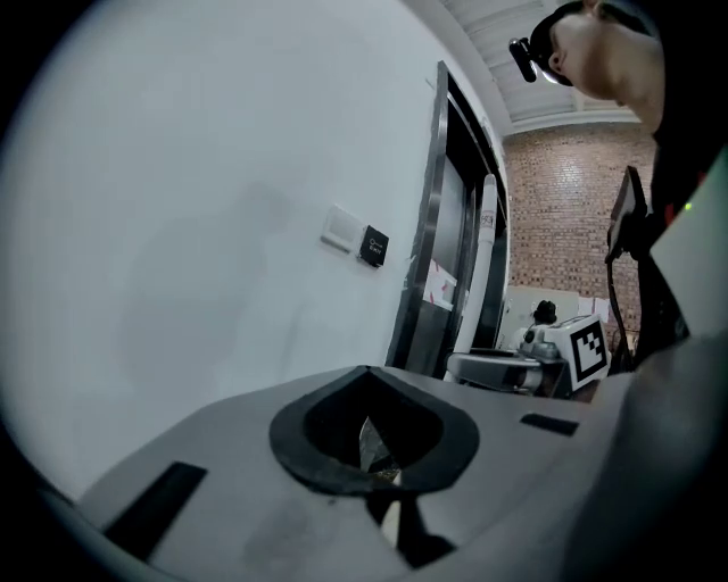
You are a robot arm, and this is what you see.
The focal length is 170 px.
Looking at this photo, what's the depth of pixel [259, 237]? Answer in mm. 290 mm
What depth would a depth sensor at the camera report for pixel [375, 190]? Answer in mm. 457 mm
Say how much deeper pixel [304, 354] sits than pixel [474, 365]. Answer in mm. 217 mm
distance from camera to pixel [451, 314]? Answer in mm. 1301 mm
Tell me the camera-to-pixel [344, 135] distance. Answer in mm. 371 mm
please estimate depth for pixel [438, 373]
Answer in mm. 1211 mm
